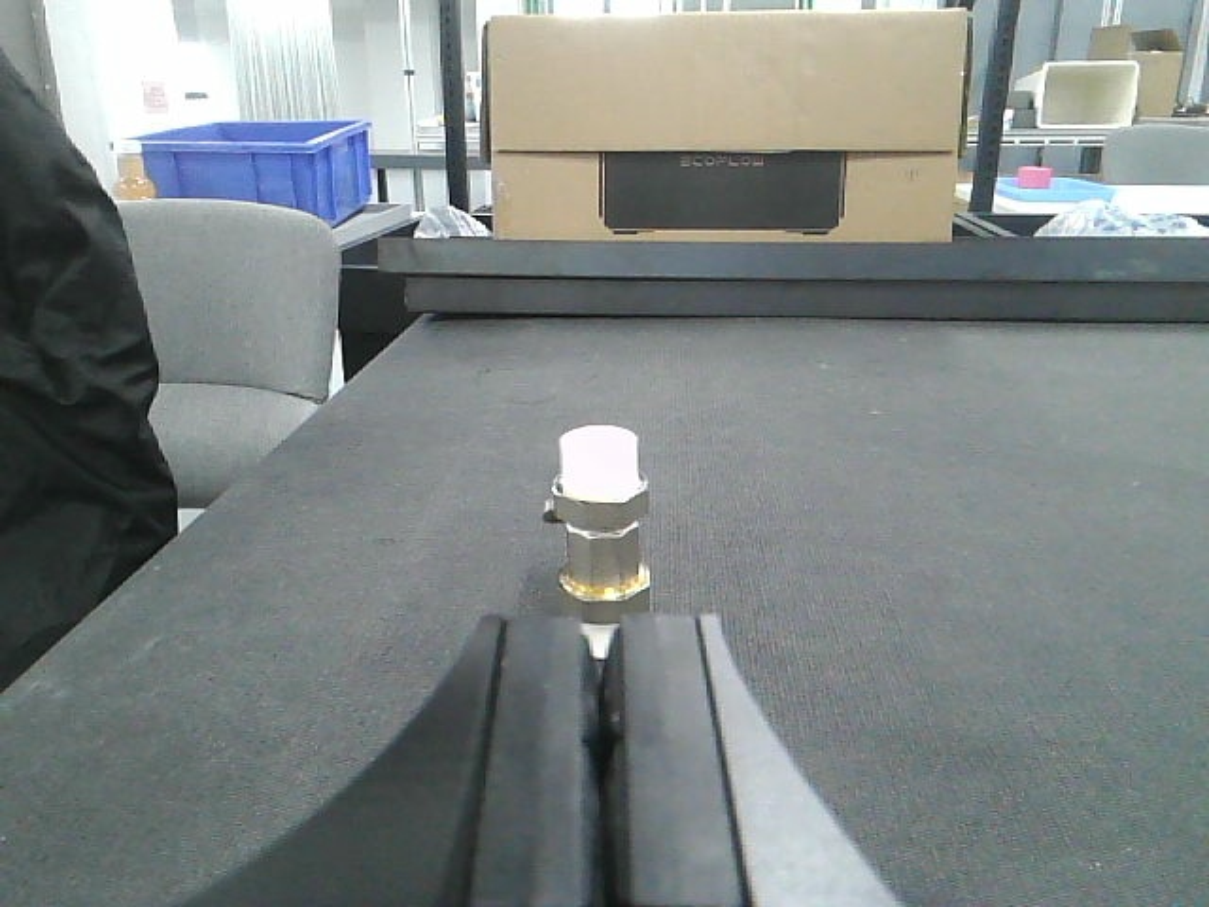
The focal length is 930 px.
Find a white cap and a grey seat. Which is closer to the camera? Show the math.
White cap: pixel (597, 454), depth: about 38.3 cm
Grey seat: pixel (237, 274), depth: about 113.4 cm
Compare the depths: 38.3 < 113.4
Closer to the camera: white cap
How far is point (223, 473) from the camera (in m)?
1.151
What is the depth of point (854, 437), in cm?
63.3
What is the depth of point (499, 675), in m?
0.092
